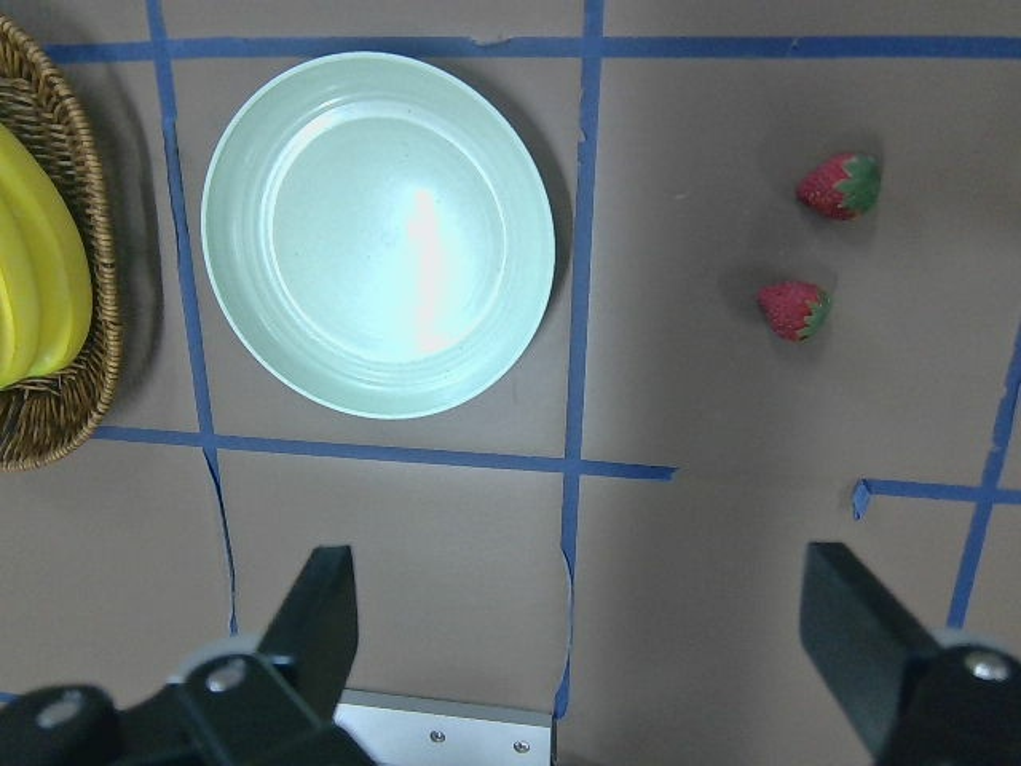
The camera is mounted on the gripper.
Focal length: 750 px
> To describe the strawberry at 838,190 compared to the plate at 377,222 in real life, which word is accurate, smaller or bigger?
smaller
> In the sentence 'the strawberry at 838,190 is ___ than the plate at 377,222', which word makes the sentence true, bigger or smaller?
smaller
